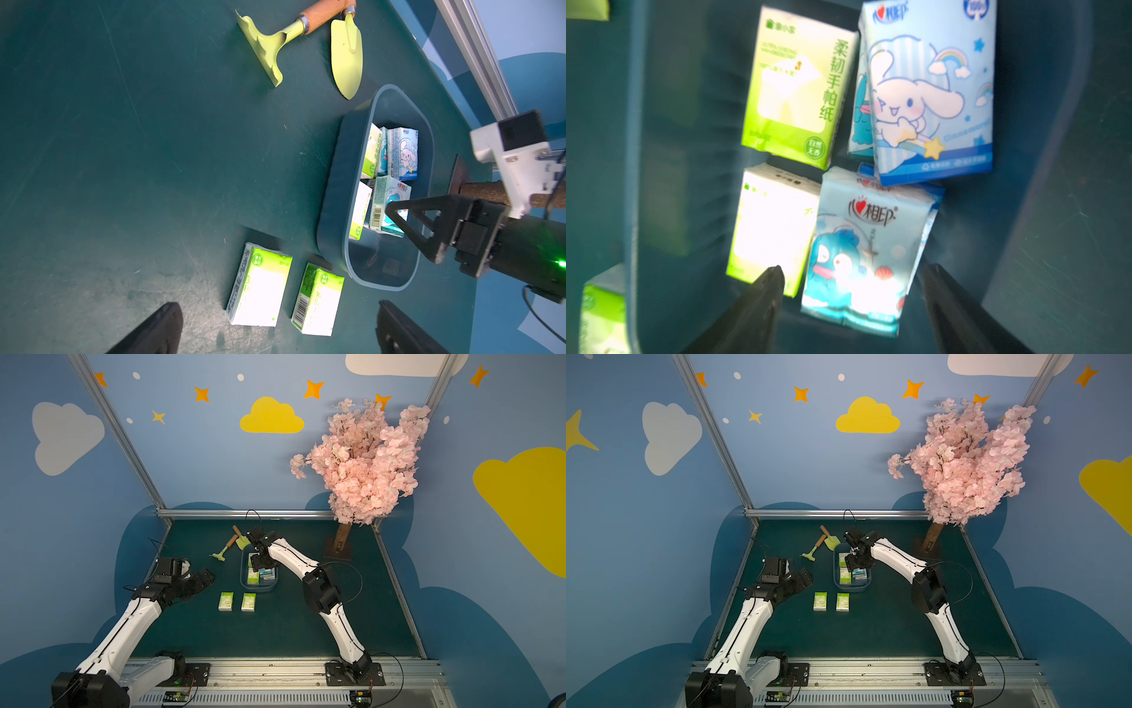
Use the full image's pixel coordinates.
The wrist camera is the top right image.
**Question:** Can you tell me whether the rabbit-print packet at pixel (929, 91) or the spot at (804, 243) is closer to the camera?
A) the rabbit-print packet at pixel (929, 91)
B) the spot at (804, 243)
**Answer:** A

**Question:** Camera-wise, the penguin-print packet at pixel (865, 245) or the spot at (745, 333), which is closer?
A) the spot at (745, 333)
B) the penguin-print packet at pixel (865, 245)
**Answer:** A

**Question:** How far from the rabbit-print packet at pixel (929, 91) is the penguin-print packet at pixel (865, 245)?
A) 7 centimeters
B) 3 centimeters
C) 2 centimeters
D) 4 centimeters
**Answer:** A

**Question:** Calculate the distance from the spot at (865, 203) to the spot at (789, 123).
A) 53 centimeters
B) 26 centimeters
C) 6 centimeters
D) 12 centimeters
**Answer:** C

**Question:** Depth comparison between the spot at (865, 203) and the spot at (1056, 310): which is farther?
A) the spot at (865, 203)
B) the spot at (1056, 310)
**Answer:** B

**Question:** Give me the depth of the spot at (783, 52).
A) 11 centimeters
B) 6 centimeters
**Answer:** A

